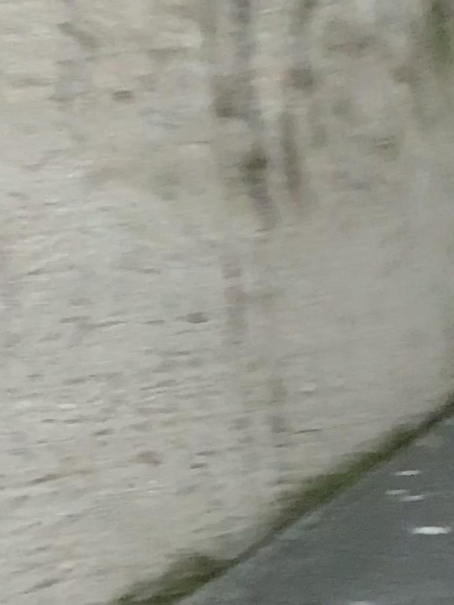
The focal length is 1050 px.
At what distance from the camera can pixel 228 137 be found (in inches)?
175

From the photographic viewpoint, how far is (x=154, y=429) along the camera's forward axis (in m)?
3.72

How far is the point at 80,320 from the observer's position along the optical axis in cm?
343

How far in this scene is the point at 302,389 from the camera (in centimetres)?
484

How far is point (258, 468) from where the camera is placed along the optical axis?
4385 mm

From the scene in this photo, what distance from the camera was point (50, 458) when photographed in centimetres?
320

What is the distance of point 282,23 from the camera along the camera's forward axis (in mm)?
5014

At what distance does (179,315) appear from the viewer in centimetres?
397

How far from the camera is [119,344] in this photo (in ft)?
11.8
